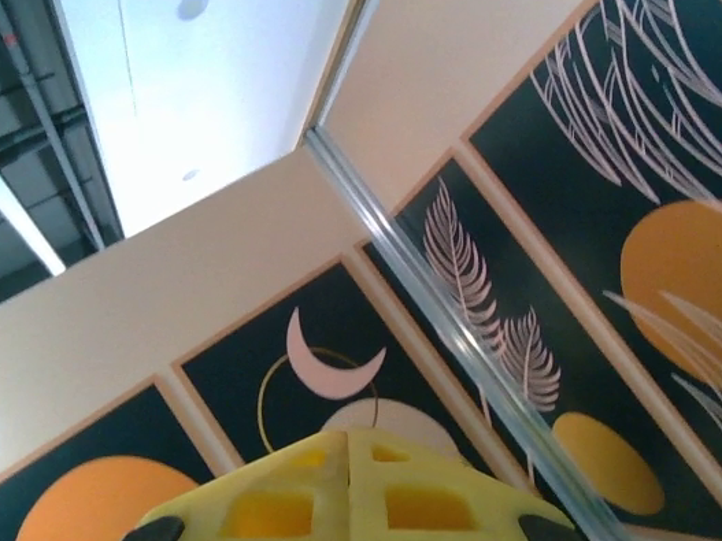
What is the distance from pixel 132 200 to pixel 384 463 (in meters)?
3.400

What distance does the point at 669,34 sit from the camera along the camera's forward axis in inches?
17.55

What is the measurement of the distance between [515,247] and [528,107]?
20.1cm

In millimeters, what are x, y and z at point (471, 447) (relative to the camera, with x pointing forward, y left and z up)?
(886, -178, -285)

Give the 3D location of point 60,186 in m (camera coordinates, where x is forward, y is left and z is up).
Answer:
(3.478, 1.996, 0.556)

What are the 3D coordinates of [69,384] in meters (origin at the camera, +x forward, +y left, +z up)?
(0.723, 0.400, -0.156)

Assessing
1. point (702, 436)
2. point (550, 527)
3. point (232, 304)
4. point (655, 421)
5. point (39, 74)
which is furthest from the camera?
point (39, 74)

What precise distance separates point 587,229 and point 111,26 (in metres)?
1.955

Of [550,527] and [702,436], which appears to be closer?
[550,527]

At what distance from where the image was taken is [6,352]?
705 millimetres

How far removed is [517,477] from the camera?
89.4 cm

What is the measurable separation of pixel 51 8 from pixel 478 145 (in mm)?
1797

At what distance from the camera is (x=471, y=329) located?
90.8cm

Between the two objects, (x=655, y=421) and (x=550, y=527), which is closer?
(x=550, y=527)

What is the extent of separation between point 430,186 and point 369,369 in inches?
11.95

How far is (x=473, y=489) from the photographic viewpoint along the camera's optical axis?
0.071m

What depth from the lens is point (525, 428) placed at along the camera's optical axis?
905 millimetres

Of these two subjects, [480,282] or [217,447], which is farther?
[480,282]

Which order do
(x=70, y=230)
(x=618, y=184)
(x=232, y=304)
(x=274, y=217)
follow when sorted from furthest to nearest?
1. (x=70, y=230)
2. (x=274, y=217)
3. (x=232, y=304)
4. (x=618, y=184)

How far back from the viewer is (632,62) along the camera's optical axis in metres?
0.481

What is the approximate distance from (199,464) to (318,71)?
2825mm

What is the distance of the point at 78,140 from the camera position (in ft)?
9.383

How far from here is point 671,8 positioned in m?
0.434
